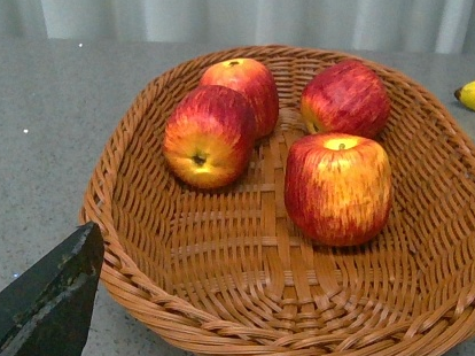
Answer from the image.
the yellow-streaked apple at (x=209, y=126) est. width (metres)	0.064
